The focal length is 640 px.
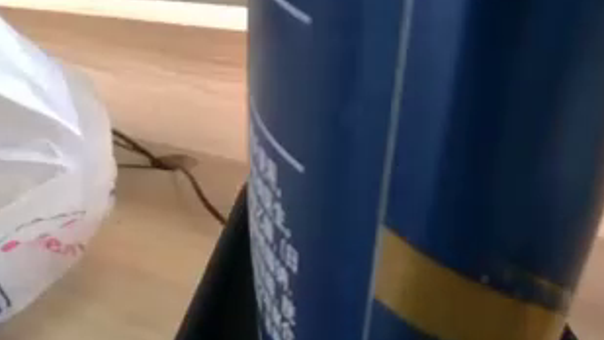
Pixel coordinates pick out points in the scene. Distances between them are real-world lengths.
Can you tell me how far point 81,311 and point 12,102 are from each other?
0.428 ft

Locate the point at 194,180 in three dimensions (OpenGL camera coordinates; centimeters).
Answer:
(-9.7, -1.1, -58.5)

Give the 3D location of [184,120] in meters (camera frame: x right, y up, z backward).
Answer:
(-0.118, 0.049, -0.654)

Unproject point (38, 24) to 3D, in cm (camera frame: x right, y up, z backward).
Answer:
(-28.0, 15.4, -69.4)

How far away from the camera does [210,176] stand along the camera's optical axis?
604mm

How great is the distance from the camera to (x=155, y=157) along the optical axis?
2.132ft

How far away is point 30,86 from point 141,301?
0.144 m

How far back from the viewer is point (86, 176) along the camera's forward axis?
1.166 feet

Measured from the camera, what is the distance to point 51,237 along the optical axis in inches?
13.79

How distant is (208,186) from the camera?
57.8cm

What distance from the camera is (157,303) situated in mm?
396

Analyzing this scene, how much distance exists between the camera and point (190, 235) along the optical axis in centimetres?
48.8

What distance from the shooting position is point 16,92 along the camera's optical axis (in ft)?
1.175

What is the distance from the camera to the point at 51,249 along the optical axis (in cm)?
35.5
